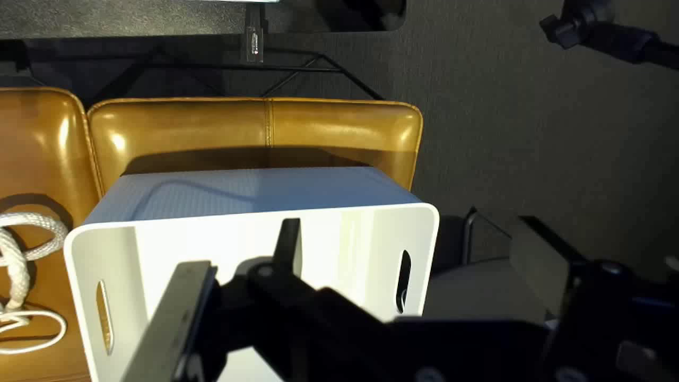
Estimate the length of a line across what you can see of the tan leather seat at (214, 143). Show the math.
True size ≈ 43.7 cm
Edges: (93, 145), (419, 142)
Apparent size = sqrt((419 - 93)^2 + (145 - 142)^2) = 326 px
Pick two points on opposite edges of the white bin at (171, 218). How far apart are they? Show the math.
True size ≈ 37.8 cm
Edges: (72, 289), (435, 208)
Apparent size = sqrt((435 - 72)^2 + (289 - 208)^2) = 372 px
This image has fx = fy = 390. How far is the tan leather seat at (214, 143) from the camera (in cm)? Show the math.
Distance = focal length * true size / apparent size = 390 * 43.7 / 326 = 52.3 cm
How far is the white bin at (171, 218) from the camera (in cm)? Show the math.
Distance = focal length * true size / apparent size = 390 * 37.8 / 372 = 39.6 cm
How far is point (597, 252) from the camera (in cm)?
183.9
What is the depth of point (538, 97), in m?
1.458
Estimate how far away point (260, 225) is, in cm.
56.3
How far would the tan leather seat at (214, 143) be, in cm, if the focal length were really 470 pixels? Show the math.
Distance = focal length * true size / apparent size = 470 * 43.7 / 326 = 63.0 cm
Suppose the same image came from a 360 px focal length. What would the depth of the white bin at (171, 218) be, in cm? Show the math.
Distance = focal length * true size / apparent size = 360 * 37.8 / 372 = 36.6 cm
